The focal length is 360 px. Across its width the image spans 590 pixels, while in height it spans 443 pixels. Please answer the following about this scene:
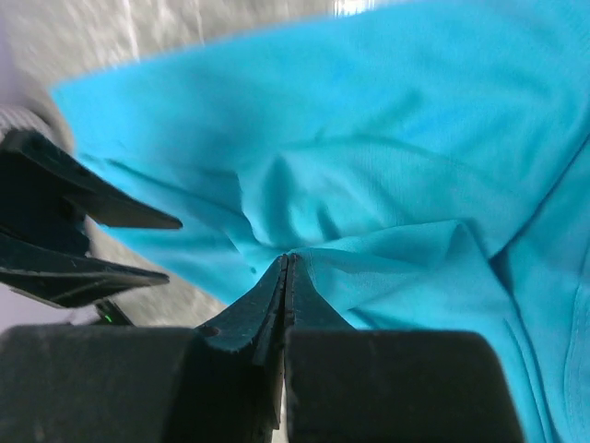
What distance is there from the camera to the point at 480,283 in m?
0.17

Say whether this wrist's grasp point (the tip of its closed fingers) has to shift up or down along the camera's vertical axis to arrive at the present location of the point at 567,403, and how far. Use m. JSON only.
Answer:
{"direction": "down", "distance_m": 0.063}

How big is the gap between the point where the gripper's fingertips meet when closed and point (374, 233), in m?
0.06

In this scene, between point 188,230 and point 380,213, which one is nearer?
point 380,213

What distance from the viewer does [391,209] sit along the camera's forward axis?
0.19 metres

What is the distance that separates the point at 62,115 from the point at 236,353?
0.63 meters

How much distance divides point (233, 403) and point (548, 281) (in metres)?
0.14

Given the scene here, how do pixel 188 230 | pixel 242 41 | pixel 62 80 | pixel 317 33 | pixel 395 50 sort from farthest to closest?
pixel 62 80 → pixel 188 230 → pixel 242 41 → pixel 317 33 → pixel 395 50

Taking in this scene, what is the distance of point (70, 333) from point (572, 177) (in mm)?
158

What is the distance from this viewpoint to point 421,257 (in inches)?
7.03

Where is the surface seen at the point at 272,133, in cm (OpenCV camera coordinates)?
(-1.9, -5.5, 23.2)

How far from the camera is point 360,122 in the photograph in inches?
7.26

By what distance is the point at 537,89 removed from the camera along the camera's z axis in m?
0.13

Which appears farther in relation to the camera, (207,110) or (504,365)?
(207,110)

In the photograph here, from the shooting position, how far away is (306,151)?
8.23 inches

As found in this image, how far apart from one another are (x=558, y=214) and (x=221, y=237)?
24.6 centimetres

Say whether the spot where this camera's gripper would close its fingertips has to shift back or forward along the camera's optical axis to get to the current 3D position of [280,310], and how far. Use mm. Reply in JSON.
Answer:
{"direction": "back", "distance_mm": 57}

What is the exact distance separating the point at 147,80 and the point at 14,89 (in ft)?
1.77

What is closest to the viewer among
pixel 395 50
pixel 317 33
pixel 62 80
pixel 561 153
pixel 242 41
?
pixel 561 153

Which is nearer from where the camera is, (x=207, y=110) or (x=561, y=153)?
(x=561, y=153)

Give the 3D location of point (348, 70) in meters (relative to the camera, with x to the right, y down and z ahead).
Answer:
(0.023, -0.073, 0.178)

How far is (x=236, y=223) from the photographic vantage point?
288mm

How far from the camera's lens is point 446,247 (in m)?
0.17

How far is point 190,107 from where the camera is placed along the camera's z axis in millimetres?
285

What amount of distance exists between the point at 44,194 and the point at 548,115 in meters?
0.30

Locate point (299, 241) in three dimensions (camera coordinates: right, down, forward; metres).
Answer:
(-0.002, 0.014, 0.240)

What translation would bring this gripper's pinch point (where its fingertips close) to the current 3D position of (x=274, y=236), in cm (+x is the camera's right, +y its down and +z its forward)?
(-1.3, -0.7, 9.5)
